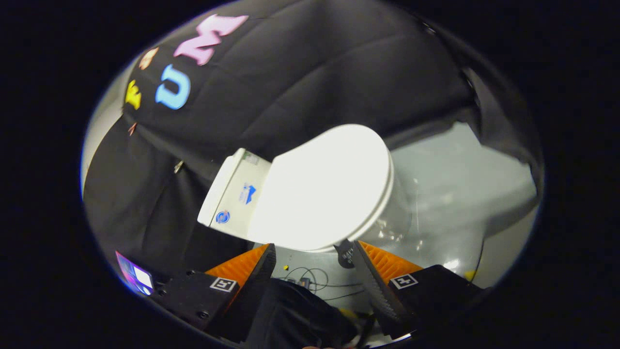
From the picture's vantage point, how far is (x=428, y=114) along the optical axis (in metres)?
0.502

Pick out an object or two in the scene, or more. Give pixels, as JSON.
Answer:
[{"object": "toilet lid", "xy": [325, 189]}]

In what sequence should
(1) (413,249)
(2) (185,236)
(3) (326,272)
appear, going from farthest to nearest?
1. (2) (185,236)
2. (3) (326,272)
3. (1) (413,249)

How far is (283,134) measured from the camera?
76.2 centimetres

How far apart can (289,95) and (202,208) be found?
25.31 inches

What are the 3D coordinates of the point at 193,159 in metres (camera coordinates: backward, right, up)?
(-1.041, -1.020, 0.210)

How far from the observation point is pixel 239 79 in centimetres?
49.6

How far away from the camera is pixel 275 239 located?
35.9 centimetres

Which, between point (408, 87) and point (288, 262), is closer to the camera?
point (408, 87)

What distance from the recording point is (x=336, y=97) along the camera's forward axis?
549mm

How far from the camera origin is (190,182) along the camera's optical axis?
3.496 feet

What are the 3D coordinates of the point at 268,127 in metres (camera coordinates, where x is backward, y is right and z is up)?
(-0.733, -0.231, 0.306)

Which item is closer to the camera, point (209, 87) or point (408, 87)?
point (408, 87)

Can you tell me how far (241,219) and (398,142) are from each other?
71.6 cm

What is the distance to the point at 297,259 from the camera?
586mm

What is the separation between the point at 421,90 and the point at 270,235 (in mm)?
809

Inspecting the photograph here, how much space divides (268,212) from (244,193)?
15.2 cm

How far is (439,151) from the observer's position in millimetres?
419
